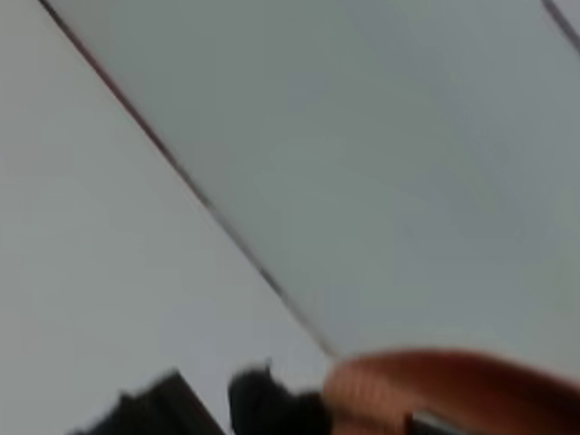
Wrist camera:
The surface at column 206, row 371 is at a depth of 93 cm.
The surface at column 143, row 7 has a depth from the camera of 82 cm.
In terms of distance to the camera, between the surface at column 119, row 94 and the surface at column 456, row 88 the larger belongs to the surface at column 119, row 94.
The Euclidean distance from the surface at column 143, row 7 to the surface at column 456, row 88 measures 25 cm.
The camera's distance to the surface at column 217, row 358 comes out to 93 cm.
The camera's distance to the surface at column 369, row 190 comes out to 78 cm.
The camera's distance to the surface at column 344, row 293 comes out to 88 cm.
